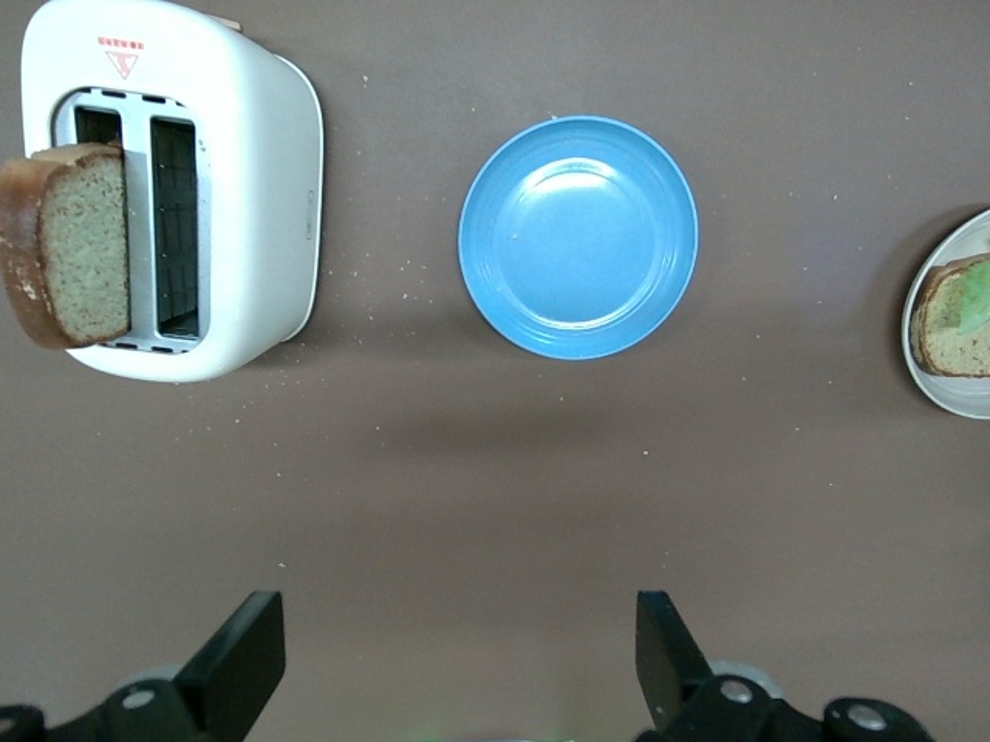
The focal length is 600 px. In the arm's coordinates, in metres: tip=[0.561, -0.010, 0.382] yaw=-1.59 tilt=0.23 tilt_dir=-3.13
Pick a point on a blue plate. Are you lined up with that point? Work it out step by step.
Blue plate: pixel (579, 217)
Spot straight below the gripper: (484, 318)
Offset right in the image ~ 0.081 m
Offset up in the image ~ 0.081 m
Image right, in the arm's axes = (cos(yaw), sin(yaw)) = (cos(-1.59), sin(-1.59)) = (-0.019, -1.000)
Image up, in the arm's axes = (-sin(yaw), cos(yaw)) = (1.000, -0.019)
Move = offset right * image right + offset up * image up = 0.081 * (-0.019, -1.000) + 0.081 * (1.000, -0.019) = (0.079, -0.083) m
Target = tip + move = (0.561, -0.010) + (0.079, -0.083) = (0.640, -0.093) m
Distance to move = sqrt(0.079**2 + (-0.083)**2) = 0.115 m
Lined up (within 0.02 m)? 0.115 >= 0.02, so no
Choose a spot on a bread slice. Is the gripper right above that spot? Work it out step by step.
Bread slice: pixel (64, 220)
Spot straight below the gripper: (484, 318)
Offset right in the image ~ -0.208 m
Offset up in the image ~ 0.096 m
Image right, in the arm's axes = (cos(yaw), sin(yaw)) = (cos(-1.59), sin(-1.59)) = (-0.019, -1.000)
Image up, in the arm's axes = (-sin(yaw), cos(yaw)) = (1.000, -0.019)
Move = offset right * image right + offset up * image up = -0.208 * (-0.019, -1.000) + 0.096 * (1.000, -0.019) = (0.100, 0.206) m
Target = tip + move = (0.561, -0.010) + (0.100, 0.206) = (0.661, 0.196) m
Distance to move = sqrt(0.100**2 + 0.206**2) = 0.229 m
Lined up (within 0.02 m)? 0.229 >= 0.02, so no
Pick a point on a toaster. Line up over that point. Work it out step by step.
Toaster: pixel (214, 119)
Spot straight below the gripper: (484, 318)
Offset right in the image ~ -0.148 m
Offset up in the image ~ 0.147 m
Image right, in the arm's axes = (cos(yaw), sin(yaw)) = (cos(-1.59), sin(-1.59)) = (-0.019, -1.000)
Image up, in the arm's axes = (-sin(yaw), cos(yaw)) = (1.000, -0.019)
Move = offset right * image right + offset up * image up = -0.148 * (-0.019, -1.000) + 0.147 * (1.000, -0.019) = (0.150, 0.145) m
Target = tip + move = (0.561, -0.010) + (0.150, 0.145) = (0.711, 0.135) m
Distance to move = sqrt(0.150**2 + 0.145**2) = 0.209 m
Lined up before moving (within 0.02 m)? 0.209 >= 0.02, so no
